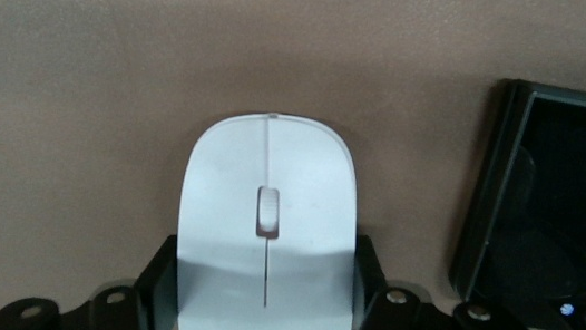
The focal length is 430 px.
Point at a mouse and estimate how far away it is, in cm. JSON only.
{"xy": [267, 212], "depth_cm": 13.5}
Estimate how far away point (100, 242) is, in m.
0.153
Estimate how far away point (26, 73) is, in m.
0.141
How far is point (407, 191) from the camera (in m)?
0.150
